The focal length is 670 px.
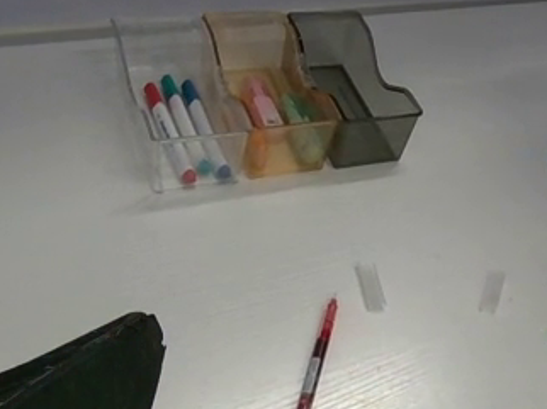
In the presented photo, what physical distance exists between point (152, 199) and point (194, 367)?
159 mm

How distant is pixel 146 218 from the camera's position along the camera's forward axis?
22.00 inches

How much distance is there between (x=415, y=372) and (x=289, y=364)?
97 mm

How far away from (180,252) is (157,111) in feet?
0.508

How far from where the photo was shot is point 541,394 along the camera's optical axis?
49.2 centimetres

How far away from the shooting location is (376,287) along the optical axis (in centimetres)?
54.3

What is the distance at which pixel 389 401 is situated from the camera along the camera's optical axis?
47.4cm

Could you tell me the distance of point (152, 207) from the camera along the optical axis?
567 millimetres

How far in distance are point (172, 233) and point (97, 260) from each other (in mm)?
61

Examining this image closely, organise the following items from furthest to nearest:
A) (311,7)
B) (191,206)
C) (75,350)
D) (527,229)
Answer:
(311,7), (527,229), (191,206), (75,350)

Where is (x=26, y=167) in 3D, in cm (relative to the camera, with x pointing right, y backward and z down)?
(-19.6, -57.7, -2.9)

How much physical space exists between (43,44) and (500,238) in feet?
1.542

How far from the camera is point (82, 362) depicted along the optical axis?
11.8 cm

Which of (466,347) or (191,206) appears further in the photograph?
(191,206)

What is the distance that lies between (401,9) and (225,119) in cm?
37.0

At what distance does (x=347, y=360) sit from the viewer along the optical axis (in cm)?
49.3

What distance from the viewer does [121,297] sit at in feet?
1.656

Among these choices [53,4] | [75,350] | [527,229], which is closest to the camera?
[75,350]

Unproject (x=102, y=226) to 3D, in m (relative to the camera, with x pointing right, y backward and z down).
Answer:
(-0.131, -0.546, 0.018)

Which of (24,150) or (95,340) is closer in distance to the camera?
(95,340)

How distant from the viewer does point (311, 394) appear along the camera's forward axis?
0.463m

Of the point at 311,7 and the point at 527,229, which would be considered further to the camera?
the point at 311,7

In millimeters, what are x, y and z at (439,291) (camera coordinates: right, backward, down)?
(140, -548, 73)
